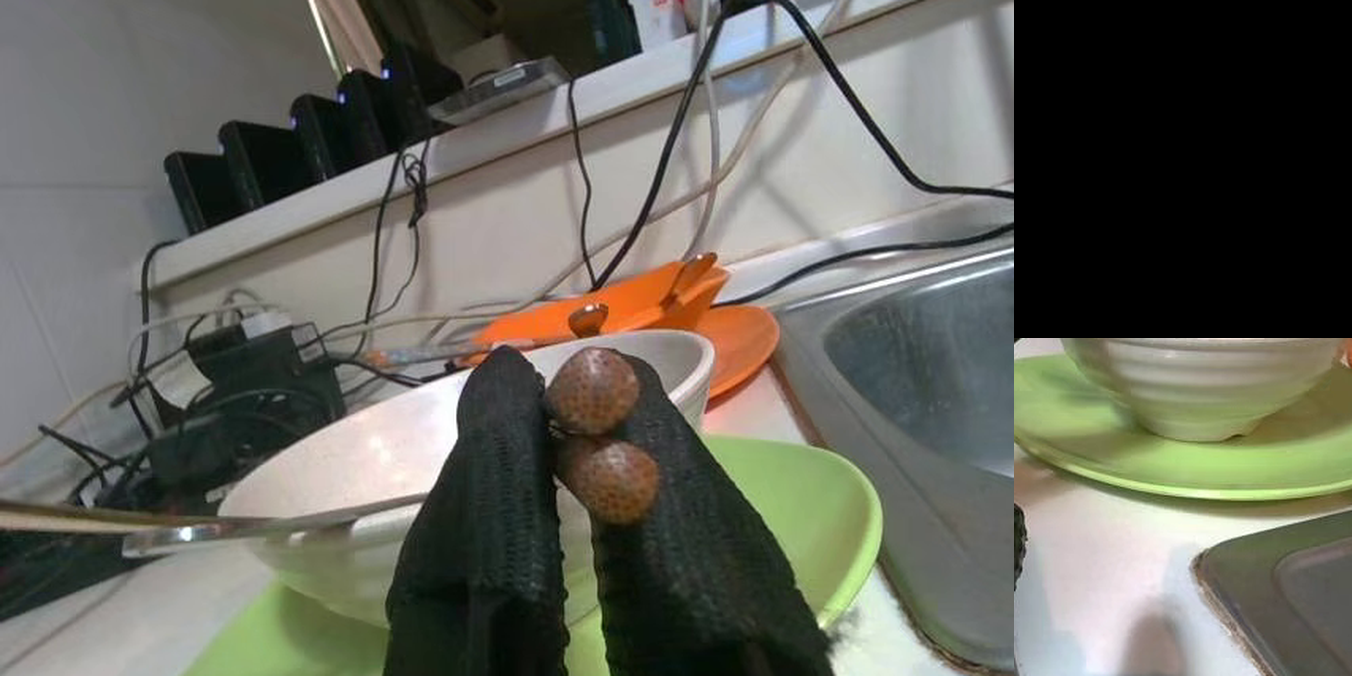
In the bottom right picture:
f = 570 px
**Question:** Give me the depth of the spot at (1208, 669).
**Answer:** Around 6.2 inches

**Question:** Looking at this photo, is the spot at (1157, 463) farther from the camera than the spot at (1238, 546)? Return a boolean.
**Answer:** True

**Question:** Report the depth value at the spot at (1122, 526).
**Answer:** Around 8.6 inches

